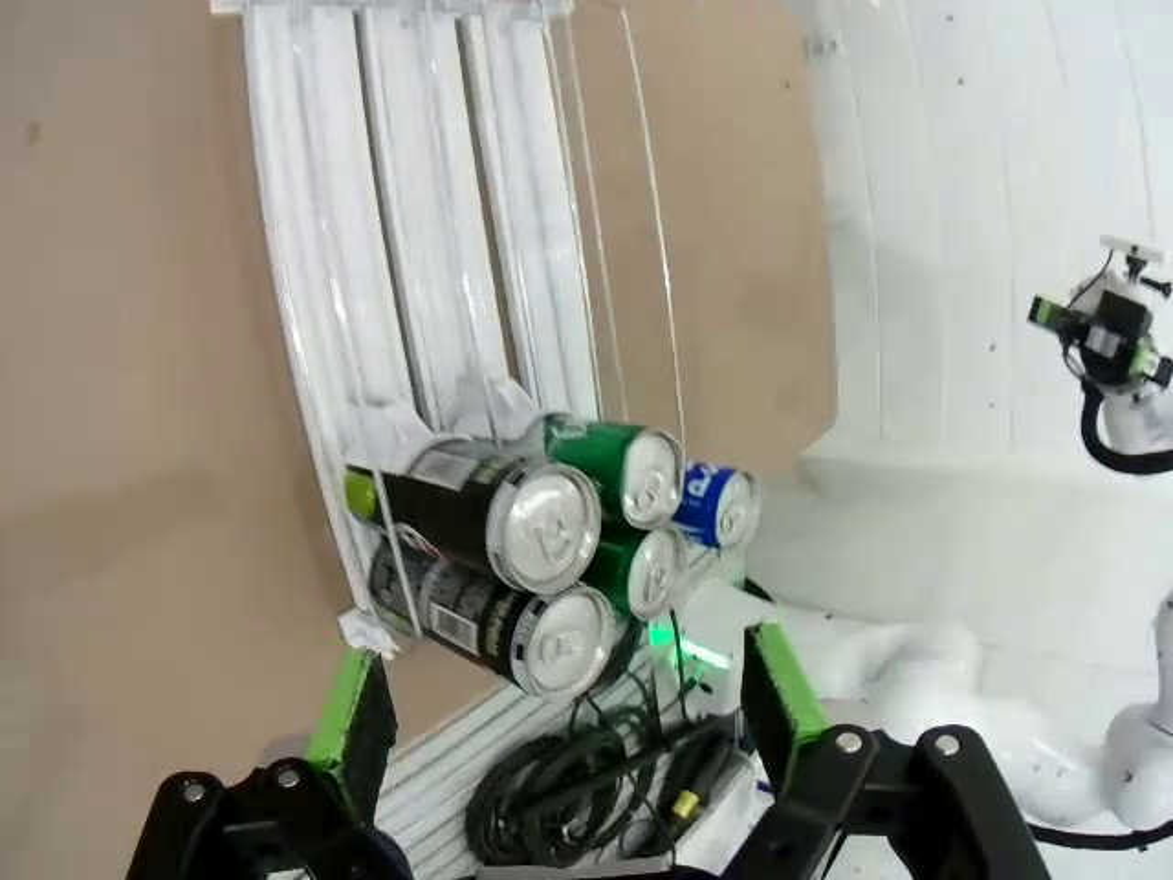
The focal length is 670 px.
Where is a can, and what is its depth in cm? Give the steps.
Location: (719, 512)
Endpoints: (710, 544), (729, 468)
Apparent size = sqrt((729 - 710)**2 + (544 - 468)**2) = 78 px
Physical size ~ 4.6 cm
Distance = focal length * physical size / apparent size = 670 * 4.6 / 78 = 39.5 cm
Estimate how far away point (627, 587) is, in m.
0.320
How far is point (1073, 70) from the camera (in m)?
1.074
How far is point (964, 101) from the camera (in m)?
1.302
